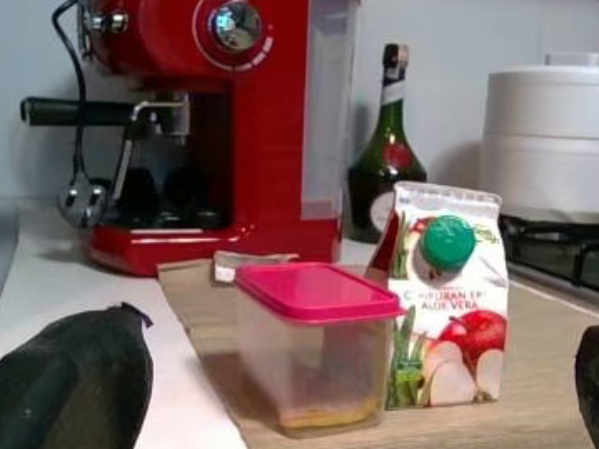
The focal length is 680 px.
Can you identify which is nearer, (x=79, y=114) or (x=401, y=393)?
(x=401, y=393)

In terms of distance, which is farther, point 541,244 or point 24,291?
point 541,244

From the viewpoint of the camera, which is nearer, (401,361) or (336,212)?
(401,361)

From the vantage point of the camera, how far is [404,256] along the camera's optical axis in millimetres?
368

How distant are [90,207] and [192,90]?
0.474 ft

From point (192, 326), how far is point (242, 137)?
0.221 m

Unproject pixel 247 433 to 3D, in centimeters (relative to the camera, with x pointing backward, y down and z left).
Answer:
(-32.7, 10.3, 2.5)

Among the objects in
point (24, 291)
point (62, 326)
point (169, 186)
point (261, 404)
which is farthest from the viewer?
point (169, 186)

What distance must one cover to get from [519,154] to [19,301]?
54.4 cm

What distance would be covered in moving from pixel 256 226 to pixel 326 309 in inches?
13.66

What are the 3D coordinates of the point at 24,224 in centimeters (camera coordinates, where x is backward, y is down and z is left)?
(-77.1, 0.1, 30.9)

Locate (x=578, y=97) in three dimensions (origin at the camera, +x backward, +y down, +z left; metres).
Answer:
(-0.742, -0.136, -0.303)

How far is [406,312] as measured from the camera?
0.332 meters

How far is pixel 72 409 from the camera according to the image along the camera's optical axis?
0.235 feet

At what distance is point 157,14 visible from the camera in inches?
23.48

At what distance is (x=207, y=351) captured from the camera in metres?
0.432

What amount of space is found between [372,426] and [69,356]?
0.285 metres

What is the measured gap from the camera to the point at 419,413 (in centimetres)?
35.8

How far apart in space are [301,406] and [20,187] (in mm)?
562

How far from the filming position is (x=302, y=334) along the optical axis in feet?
1.033

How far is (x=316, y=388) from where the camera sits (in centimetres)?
32.7

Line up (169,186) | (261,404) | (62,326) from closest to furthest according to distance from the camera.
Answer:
(62,326), (261,404), (169,186)

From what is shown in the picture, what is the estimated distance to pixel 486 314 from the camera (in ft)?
1.199
